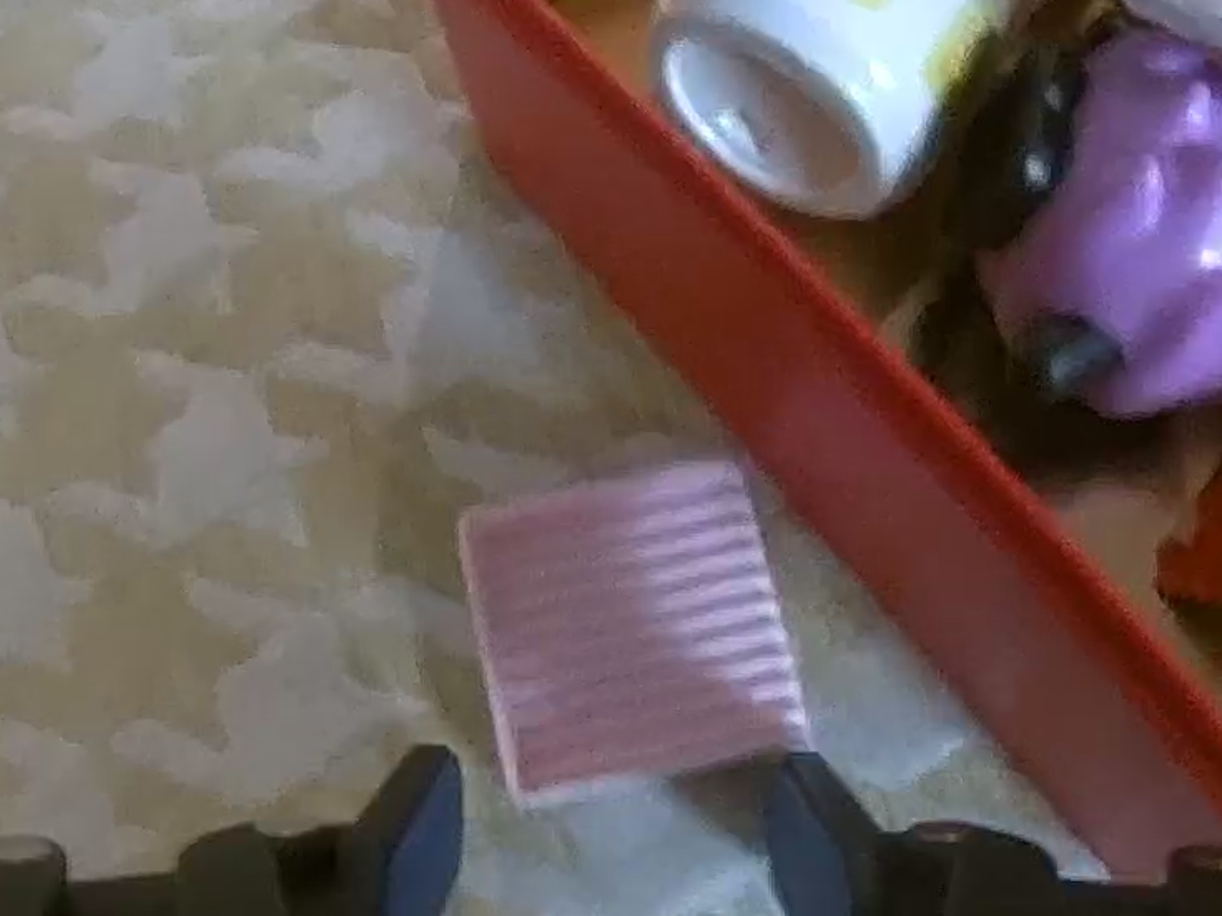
Prompt: Which way should the gripper drift, left or right, to bump into the purple toy?
Response: right

Prompt: After a pan to centre the purple toy that stops halfway, on which side of centre does the purple toy remain, left or right?
Response: right

